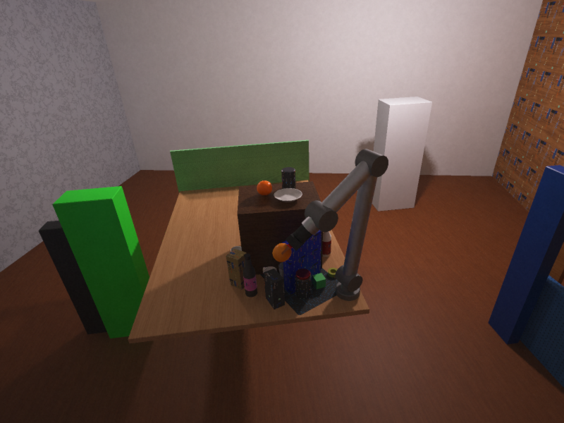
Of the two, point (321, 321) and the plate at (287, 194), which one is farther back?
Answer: point (321, 321)
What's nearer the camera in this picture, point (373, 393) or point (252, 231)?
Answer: point (252, 231)
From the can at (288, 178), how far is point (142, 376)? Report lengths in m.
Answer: 1.75
